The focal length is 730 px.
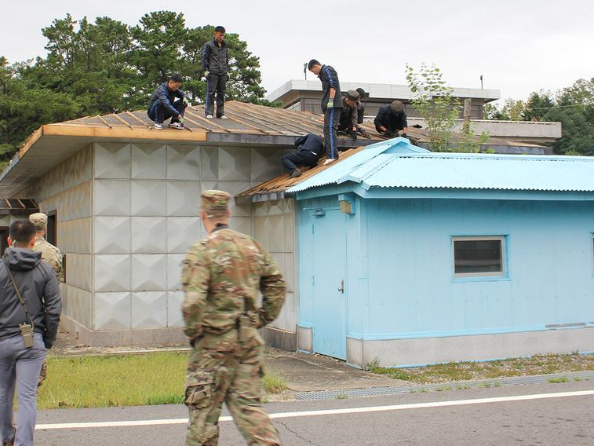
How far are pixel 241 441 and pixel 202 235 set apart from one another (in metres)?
7.03

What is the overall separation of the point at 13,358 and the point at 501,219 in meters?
7.37

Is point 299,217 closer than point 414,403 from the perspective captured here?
No

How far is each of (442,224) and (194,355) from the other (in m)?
6.28

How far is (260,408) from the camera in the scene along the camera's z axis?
15.3 ft

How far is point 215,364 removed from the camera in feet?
15.2

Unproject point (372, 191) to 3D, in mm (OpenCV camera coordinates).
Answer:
(985, -405, 9512)

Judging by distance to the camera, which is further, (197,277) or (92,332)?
(92,332)

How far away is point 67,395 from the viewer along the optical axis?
26.0 feet

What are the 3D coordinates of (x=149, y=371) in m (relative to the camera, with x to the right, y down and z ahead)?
(-1.92, 1.94, 9.45)

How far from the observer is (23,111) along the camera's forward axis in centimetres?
3935

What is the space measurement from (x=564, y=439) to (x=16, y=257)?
15.1ft

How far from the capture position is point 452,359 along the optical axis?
10063 mm

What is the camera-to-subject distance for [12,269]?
18.3ft

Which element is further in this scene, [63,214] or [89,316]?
[63,214]

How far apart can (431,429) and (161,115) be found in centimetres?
800

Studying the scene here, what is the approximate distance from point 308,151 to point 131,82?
114 feet

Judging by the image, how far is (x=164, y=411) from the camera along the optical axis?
7202 mm

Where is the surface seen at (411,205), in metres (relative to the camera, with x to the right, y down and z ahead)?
(1.60, -0.25, 10.15)

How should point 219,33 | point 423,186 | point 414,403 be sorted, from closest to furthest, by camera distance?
point 414,403 < point 423,186 < point 219,33

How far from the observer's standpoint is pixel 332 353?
1053 cm

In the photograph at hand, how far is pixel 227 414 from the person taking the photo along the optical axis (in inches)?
279

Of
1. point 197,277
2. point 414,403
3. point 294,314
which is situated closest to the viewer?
point 197,277
